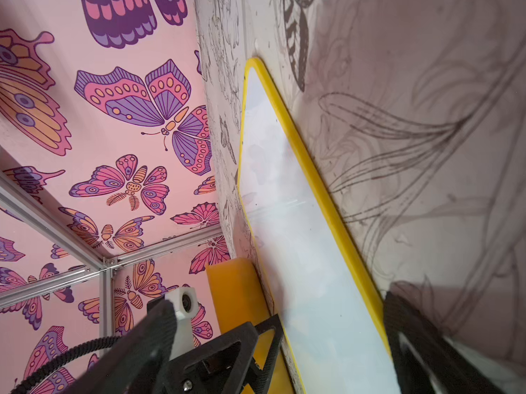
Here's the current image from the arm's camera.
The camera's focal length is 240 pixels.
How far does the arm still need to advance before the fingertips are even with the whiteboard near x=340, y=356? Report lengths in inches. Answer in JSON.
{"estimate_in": 1.1}

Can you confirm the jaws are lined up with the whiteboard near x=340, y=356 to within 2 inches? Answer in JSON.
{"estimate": false}

